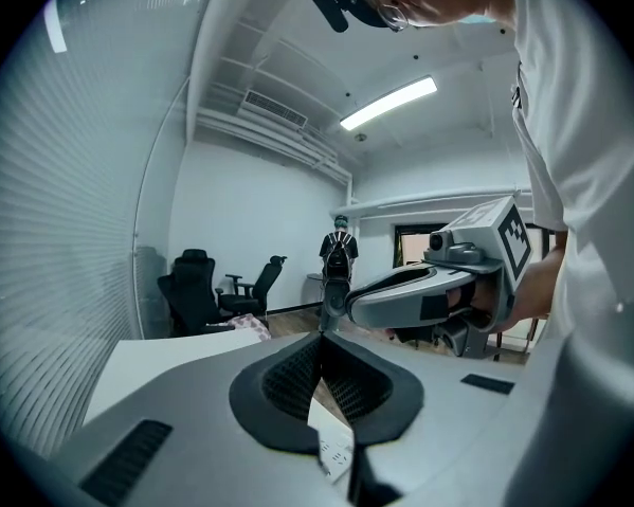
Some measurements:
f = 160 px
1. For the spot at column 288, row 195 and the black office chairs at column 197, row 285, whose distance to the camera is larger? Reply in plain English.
The spot at column 288, row 195.
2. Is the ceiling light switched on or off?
The ceiling light is switched on.
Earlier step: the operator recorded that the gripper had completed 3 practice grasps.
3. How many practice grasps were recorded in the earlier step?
3 practice grasps
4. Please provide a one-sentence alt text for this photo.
A fisheye view from a gripper shows a white-walled room with black office chairs, a person wearing a backpack, and a nearby person in a white shirt holding a device.
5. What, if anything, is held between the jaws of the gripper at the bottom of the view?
Nothing is visibly held.
